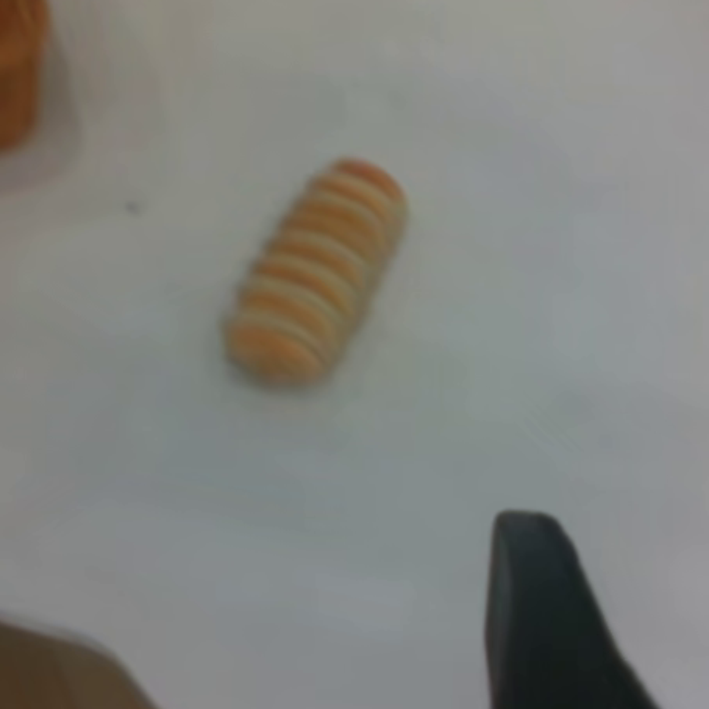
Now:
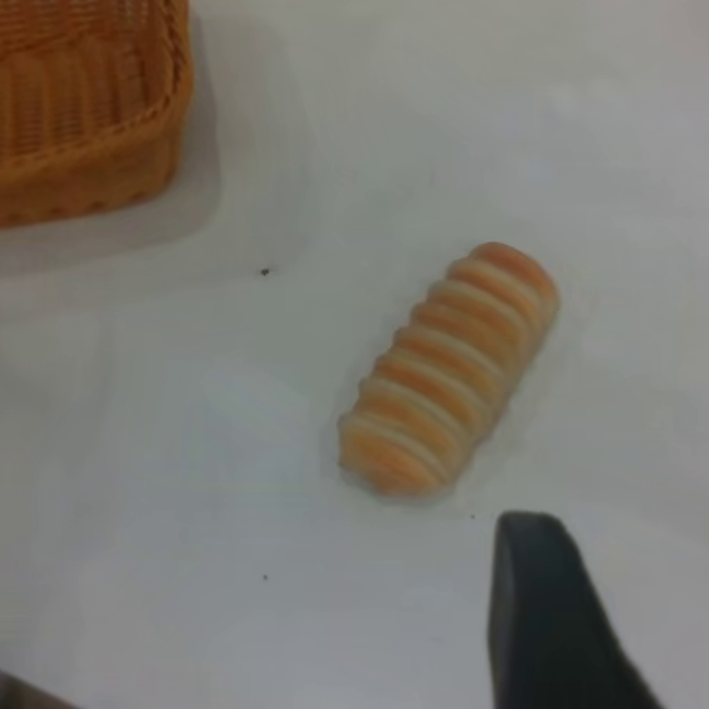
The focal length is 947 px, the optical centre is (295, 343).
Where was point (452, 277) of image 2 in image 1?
[312, 187]
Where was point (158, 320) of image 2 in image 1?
[32, 257]
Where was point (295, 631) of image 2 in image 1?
[200, 516]
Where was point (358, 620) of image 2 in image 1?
[259, 499]
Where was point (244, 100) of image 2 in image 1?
[95, 59]
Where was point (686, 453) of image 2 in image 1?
[531, 326]
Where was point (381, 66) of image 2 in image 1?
[223, 26]
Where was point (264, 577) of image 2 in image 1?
[164, 473]
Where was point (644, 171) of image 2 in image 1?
[467, 102]
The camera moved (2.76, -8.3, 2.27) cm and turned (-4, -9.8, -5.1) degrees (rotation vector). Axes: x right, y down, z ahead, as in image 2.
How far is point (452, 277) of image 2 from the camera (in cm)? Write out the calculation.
Same point in image 1: (312, 187)
Lens distortion: small
Without the rotation = (312, 187) rotated by (4, 9.8, 5.1) degrees = (495, 124)
Parallax in y = 124 - 277 = -153 px
Pixels from centre = 124 - 343 = -219 px
Depth = (focal length * move down - pixels from centre * move ahead) / parallax = (947 * (-8.3) - (-219) * 2.27) / (-153) = (-7860.1 - (-497.13)) / (-153) = -7362.97 / (-153) = 48.1 cm
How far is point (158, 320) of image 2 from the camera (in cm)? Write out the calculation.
Same point in image 1: (32, 257)
Lens distortion: small
Without the rotation = (32, 257) rotated by (4, 9.8, 5.1) degrees = (210, 178)
Parallax in y = 178 - 320 = -142 px
Pixels from centre = 178 - 343 = -165 px
Depth = (focal length * move down - pixels from centre * move ahead) / parallax = (947 * (-8.3) - (-165) * 2.27) / (-142) = (-7860.1 - (-374.55)) / (-142) = -7485.55 / (-142) = 52.7 cm
